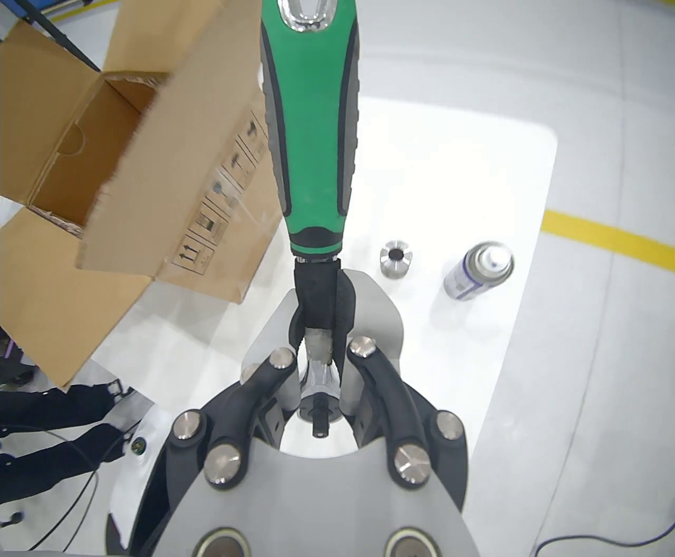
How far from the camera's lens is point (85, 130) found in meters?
0.371

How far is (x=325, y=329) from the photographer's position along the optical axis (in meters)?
0.112

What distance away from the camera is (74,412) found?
83.0 cm

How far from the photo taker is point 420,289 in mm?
341

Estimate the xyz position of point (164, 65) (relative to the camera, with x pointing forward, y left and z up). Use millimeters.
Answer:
(309, 205, 277)

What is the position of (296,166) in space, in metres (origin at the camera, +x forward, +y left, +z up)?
(0.075, 0.008, 0.033)

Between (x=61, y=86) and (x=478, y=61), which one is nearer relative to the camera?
(x=61, y=86)

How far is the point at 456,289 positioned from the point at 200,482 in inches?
12.29

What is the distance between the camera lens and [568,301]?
0.773 meters

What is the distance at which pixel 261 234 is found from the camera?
376mm

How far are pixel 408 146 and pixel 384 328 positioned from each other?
388 millimetres

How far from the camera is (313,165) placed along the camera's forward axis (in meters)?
0.074

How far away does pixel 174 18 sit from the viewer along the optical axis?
30.1 cm

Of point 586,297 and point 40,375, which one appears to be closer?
point 586,297

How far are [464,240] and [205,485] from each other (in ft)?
1.217

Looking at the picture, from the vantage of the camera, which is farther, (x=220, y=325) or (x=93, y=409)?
(x=93, y=409)

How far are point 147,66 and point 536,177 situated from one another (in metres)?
0.553

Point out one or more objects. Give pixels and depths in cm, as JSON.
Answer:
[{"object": "small metal socket", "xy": [397, 257], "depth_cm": 30.5}, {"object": "spray can", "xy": [478, 271], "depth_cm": 23.9}, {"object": "green-handled ratchet wrench", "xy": [310, 132], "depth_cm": 6.9}]
